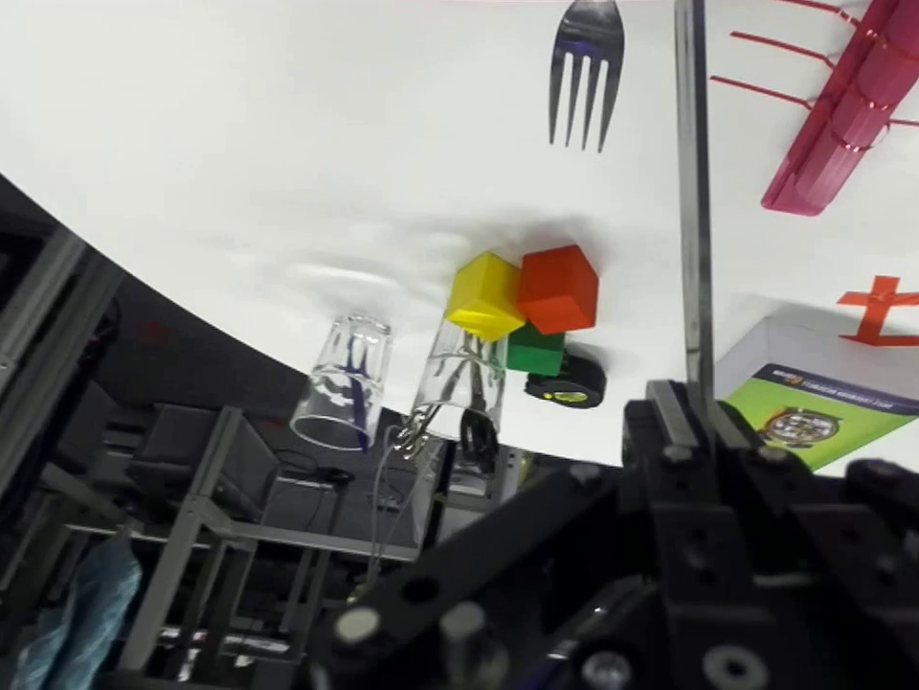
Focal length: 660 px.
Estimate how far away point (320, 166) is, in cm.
48.1
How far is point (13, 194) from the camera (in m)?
1.743
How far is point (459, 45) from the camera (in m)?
0.382
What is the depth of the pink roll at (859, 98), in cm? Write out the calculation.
True size ≈ 4.2 cm
Opposite edges: (829, 77), (891, 121)
Size in the image = √((891 - 829)² + (121 - 77)²) = 76 px
Depth = focal length × true size / size in the image = 660 × 4.2 / 76 = 36.5 cm
